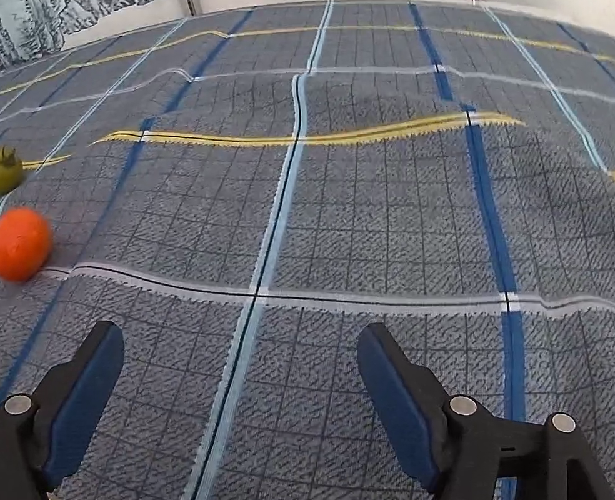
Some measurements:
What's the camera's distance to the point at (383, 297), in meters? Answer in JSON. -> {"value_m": 0.154}
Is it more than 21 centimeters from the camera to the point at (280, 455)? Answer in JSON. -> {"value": false}
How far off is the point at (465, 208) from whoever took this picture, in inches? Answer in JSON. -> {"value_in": 7.1}
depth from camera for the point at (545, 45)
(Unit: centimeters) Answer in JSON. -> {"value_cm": 31.5}
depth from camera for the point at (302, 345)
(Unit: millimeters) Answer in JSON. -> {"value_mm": 144}
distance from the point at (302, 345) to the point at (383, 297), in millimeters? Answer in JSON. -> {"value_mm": 38}
